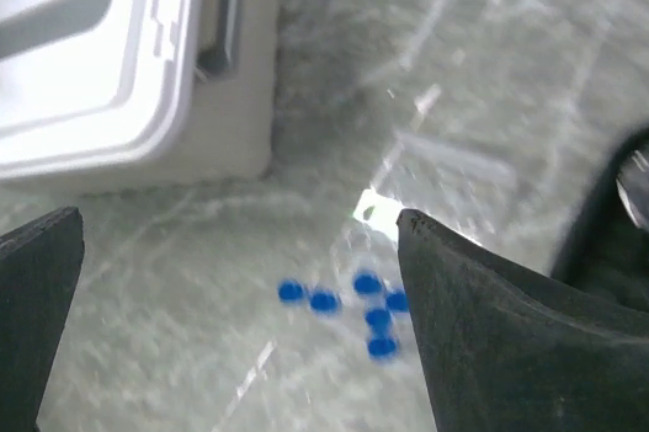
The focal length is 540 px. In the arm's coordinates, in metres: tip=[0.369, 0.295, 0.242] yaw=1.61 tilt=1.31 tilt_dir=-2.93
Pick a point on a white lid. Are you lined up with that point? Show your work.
White lid: pixel (58, 99)
Going straight down, the gripper lands at: (454, 302)
Gap right in the picture ≈ -0.193 m
Gap up in the picture ≈ 0.126 m
Picture right, in the arm's axes = (cos(yaw), sin(yaw)) = (cos(1.61), sin(1.61)) = (-0.039, 0.999)
Picture up, in the arm's axes = (-sin(yaw), cos(yaw)) = (-0.999, -0.039)
Move = gap right · picture right + gap up · picture up = -0.193 · (-0.039, 0.999) + 0.126 · (-0.999, -0.039) = (-0.118, -0.198) m
Goal = tip + move = (0.369, 0.295) + (-0.118, -0.198) = (0.251, 0.097) m
Length of the move = √((-0.118)² + (-0.198)²) = 0.230 m
Lined up (within 0.02 m)? 0.230 ≥ 0.02, so no
